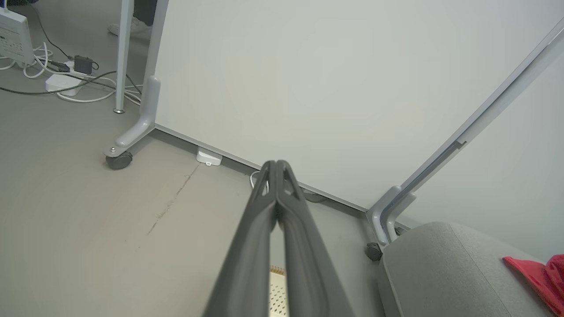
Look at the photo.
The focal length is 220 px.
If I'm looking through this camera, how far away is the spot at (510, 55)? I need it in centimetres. roughly 58 centimeters
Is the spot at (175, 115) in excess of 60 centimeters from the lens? yes
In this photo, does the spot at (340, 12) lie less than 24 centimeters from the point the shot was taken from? no
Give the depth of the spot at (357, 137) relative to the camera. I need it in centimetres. roughly 74 centimeters
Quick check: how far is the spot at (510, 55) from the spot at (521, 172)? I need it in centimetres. roughly 48 centimeters
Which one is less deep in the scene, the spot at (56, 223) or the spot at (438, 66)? the spot at (56, 223)
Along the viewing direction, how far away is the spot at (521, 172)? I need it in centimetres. roughly 77 centimeters
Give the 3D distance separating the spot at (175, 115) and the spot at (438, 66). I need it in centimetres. roughly 84 centimeters
